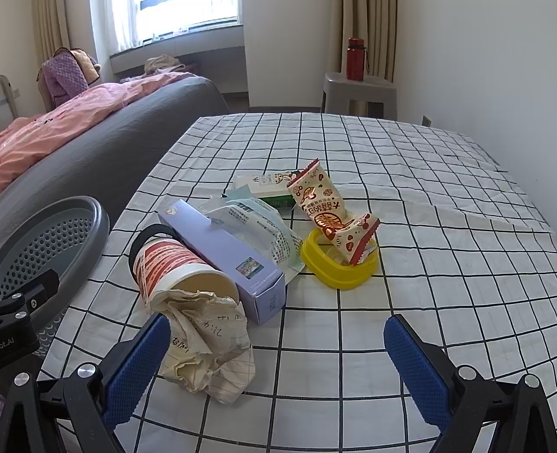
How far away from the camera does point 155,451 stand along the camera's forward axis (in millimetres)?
120

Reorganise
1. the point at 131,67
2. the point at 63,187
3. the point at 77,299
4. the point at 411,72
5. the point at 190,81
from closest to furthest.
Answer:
1. the point at 77,299
2. the point at 63,187
3. the point at 190,81
4. the point at 411,72
5. the point at 131,67

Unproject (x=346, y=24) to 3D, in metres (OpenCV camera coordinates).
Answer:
(0.425, -1.290, 1.291)

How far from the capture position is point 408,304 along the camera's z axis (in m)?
0.211

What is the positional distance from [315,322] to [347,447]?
0.106 meters

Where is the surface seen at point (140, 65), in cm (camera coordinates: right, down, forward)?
(-130.0, -155.2, 194.6)

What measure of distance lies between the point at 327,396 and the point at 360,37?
185.1 centimetres

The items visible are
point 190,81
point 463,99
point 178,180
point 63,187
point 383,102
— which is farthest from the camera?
point 190,81

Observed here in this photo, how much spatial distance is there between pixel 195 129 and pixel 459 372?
56.7 centimetres

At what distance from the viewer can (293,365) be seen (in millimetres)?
178

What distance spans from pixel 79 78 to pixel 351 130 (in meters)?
1.965

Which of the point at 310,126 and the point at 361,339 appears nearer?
the point at 361,339

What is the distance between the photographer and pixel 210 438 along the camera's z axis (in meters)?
0.133

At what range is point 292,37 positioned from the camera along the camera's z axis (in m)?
1.569

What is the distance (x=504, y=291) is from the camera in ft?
0.681

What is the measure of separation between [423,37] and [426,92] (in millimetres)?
319

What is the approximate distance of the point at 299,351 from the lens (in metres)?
0.187

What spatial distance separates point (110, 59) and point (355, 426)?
3.068m

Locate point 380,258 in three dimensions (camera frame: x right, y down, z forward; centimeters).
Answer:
(10.3, 3.2, 25.6)

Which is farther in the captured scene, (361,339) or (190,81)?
(190,81)

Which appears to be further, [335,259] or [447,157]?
[447,157]

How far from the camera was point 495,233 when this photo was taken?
276mm

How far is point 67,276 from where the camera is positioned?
0.212 m
